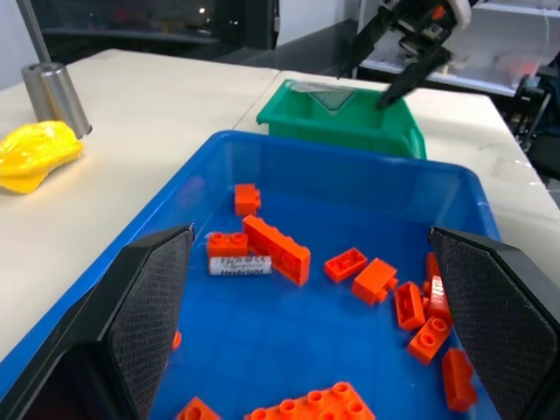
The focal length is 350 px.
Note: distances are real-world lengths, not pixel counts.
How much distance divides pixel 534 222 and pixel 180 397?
0.364 meters

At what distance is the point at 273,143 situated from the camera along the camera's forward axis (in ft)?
1.053

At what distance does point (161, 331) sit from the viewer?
7.5cm

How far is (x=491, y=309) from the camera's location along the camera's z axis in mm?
72

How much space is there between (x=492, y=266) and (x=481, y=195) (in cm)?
22.5

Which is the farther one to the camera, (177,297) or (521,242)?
(521,242)

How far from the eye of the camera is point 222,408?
0.183 meters

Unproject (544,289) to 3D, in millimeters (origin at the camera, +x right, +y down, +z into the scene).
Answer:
(50, 14, 64)

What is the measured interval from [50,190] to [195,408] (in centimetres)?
29.1

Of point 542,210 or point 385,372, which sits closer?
point 385,372

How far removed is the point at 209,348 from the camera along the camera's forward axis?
0.690 feet

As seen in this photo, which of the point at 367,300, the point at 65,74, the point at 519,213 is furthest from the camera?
the point at 65,74

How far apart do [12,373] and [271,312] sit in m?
0.141

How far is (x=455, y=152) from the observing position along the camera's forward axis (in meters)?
0.464

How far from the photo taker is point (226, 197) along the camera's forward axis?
13.21 inches

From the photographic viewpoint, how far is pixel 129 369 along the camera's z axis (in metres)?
0.061

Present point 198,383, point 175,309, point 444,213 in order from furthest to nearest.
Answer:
point 444,213
point 198,383
point 175,309

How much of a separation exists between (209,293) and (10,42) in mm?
829

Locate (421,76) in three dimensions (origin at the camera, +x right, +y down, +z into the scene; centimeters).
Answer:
(13.0, -12.5, 31.3)

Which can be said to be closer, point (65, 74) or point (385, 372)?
point (385, 372)

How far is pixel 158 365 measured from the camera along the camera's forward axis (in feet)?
0.238

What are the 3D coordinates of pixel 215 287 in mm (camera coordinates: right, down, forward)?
(-47, 55, 251)

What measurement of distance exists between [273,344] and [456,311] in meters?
0.150
